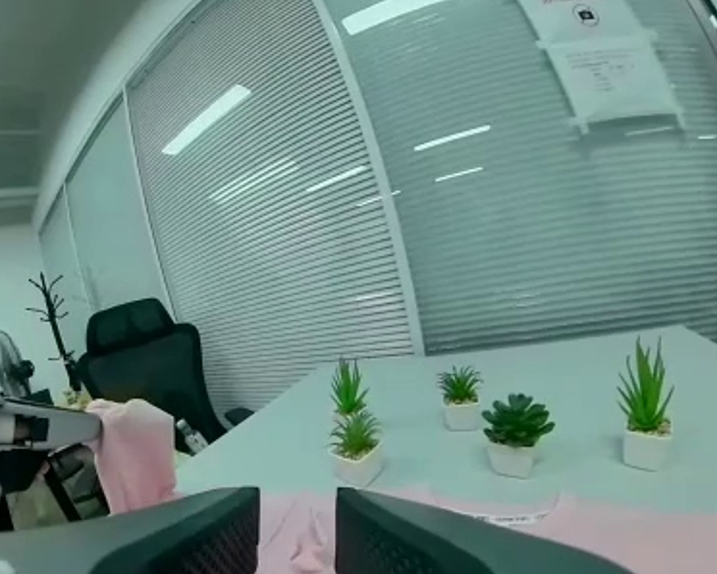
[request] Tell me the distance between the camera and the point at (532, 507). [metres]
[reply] It's about 0.219 m away.
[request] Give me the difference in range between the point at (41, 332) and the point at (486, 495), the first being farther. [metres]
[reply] Roughly 1.543 m.
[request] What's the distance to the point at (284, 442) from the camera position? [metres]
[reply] About 0.444 m from the camera.
